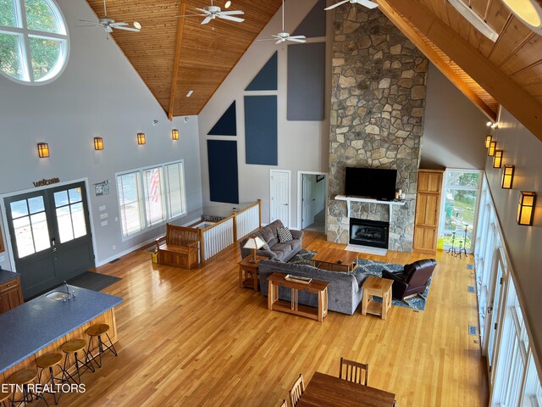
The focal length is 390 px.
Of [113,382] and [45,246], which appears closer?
[113,382]

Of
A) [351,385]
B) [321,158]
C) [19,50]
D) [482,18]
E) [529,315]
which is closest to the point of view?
[482,18]

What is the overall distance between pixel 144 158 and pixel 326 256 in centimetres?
587

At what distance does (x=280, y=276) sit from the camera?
7656 millimetres

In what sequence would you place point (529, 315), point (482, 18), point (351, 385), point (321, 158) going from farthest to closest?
1. point (321, 158)
2. point (351, 385)
3. point (529, 315)
4. point (482, 18)

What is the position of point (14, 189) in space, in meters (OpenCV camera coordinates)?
(-5.14, -0.28, 7.89)

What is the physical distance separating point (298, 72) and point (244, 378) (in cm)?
846

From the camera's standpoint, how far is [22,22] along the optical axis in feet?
25.5

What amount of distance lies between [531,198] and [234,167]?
1032 cm

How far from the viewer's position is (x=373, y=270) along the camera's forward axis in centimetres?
950

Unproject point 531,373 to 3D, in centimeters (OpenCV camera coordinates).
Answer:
(218, 142, 329)

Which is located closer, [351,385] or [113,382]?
[351,385]

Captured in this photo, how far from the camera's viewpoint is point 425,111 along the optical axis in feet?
33.8

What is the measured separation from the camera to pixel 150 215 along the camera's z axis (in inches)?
461

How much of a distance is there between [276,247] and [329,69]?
5.12 m

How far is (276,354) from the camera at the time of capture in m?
6.42

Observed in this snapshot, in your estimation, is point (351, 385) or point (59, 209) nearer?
point (351, 385)

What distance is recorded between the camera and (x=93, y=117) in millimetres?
9445

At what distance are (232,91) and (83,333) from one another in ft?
27.9

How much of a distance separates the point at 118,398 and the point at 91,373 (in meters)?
0.83

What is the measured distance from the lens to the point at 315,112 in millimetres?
11367

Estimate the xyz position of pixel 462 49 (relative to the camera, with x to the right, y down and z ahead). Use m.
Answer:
(1.35, -1.08, 2.76)

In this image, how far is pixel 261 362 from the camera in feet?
20.5
